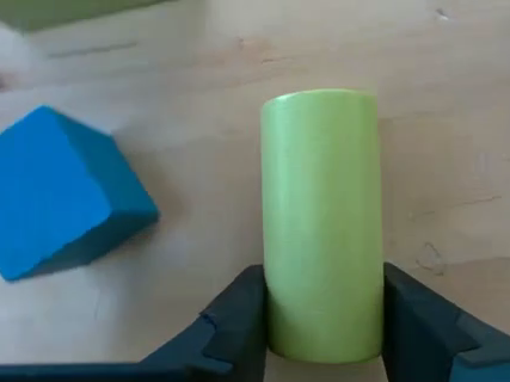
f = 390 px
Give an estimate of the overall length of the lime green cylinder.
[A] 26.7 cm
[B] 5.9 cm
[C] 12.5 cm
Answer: [B] 5.9 cm
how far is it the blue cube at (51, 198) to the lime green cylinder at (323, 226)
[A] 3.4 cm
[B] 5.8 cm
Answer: [B] 5.8 cm
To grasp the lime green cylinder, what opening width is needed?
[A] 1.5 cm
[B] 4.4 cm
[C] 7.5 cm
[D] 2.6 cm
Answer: [D] 2.6 cm
